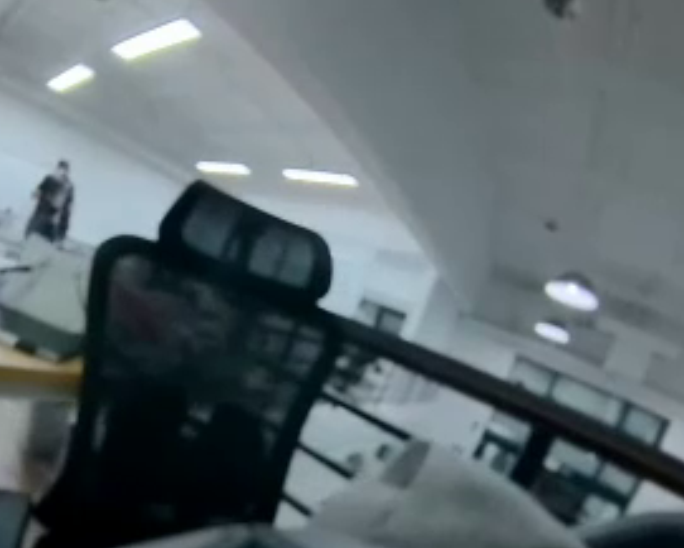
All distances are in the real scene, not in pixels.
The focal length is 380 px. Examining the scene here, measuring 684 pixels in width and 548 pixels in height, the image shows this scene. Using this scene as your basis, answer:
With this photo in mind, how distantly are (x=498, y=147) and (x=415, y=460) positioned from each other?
4.203m

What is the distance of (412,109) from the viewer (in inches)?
110.55

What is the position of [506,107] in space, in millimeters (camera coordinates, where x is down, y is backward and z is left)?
(-1476, -3330, -1473)

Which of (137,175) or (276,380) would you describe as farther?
(137,175)

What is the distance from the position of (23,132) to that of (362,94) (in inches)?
189.94

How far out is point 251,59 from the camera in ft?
11.489

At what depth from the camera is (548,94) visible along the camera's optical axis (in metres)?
3.034

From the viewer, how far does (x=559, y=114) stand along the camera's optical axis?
318.1cm

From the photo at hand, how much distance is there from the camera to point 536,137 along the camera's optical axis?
3511mm

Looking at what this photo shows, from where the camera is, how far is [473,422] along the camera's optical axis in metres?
5.541

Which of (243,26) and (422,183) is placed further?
(422,183)

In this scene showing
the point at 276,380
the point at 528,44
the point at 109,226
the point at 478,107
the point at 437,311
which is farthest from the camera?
the point at 437,311

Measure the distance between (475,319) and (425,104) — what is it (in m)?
4.733

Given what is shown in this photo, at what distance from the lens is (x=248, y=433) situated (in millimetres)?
664

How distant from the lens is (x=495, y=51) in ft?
9.297

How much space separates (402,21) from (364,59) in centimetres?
42.2

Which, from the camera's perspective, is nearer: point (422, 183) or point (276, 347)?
point (276, 347)

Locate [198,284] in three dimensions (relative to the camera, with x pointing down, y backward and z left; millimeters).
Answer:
(14, -652, 257)

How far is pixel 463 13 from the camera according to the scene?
8.540 ft

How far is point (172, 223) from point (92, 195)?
213.14 inches

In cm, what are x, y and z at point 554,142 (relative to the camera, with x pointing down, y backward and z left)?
(-124.3, -348.5, -199.1)

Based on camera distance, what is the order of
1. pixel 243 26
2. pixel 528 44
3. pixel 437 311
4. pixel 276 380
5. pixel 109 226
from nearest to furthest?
pixel 276 380, pixel 243 26, pixel 528 44, pixel 109 226, pixel 437 311

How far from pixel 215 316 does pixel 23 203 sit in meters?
5.399
